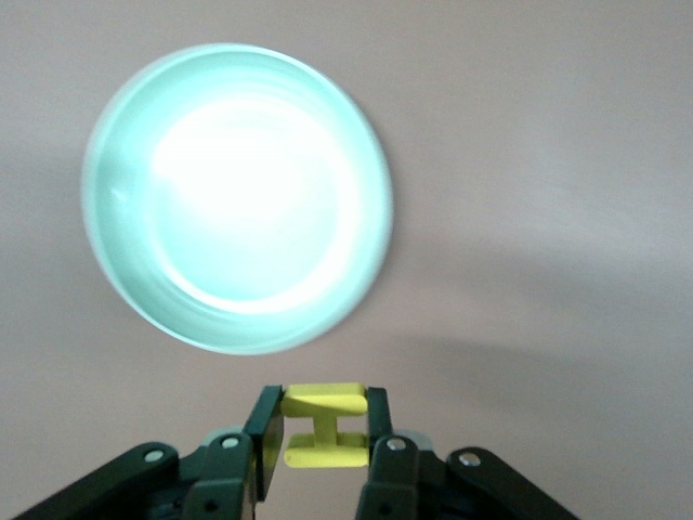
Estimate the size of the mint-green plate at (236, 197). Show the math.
Actual span ≈ 20.4 cm
Edge pixels: (95, 128), (378, 270)
Apparent span = √((378 - 95)² + (270 - 128)²) = 317 px
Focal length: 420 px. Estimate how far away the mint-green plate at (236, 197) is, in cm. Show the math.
Depth = focal length · actual span / apparent span = 420 · 20.4 / 317 = 27.0 cm
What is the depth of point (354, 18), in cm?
27.5
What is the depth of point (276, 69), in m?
0.264
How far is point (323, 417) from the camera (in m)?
0.149
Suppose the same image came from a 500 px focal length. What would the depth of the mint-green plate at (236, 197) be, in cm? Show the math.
Depth = focal length · actual span / apparent span = 500 · 20.4 / 317 = 32.2 cm
